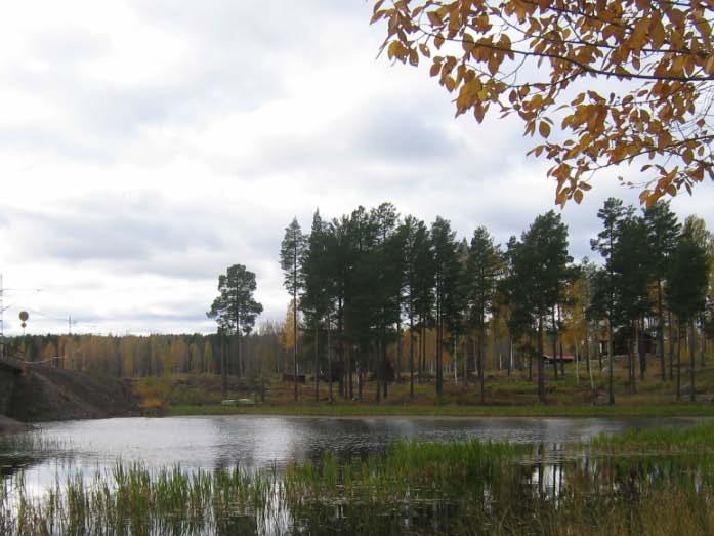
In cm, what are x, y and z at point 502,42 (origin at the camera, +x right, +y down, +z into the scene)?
(119, -186, 602)

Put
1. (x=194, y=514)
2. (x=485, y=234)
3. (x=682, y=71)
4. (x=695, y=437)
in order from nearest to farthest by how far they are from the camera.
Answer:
(x=682, y=71) → (x=194, y=514) → (x=695, y=437) → (x=485, y=234)

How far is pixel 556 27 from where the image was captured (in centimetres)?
630

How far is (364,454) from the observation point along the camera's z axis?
25.9 meters

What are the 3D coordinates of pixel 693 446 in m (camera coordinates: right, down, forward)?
(10.69, 5.69, 23.75)

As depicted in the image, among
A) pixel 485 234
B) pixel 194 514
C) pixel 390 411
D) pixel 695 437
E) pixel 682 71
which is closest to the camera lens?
pixel 682 71

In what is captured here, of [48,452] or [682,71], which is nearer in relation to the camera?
[682,71]

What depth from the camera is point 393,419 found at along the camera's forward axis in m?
49.9

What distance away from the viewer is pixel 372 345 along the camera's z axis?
241ft

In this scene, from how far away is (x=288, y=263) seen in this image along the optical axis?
78.2 meters

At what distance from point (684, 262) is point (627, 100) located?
5881 centimetres

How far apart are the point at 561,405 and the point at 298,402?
84.6 feet

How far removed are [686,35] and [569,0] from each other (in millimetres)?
1089

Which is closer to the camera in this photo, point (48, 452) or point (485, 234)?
point (48, 452)

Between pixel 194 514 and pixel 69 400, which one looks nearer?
pixel 194 514

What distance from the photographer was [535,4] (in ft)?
19.4

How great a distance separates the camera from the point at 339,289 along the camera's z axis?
2830 inches

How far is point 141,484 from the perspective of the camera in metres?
14.8

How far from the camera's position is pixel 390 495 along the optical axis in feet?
51.3

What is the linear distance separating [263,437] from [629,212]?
139 ft

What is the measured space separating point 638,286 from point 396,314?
2144 cm

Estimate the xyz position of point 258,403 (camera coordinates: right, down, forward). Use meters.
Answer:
(-10.16, 13.93, 73.25)

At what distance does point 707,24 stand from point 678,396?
59412mm
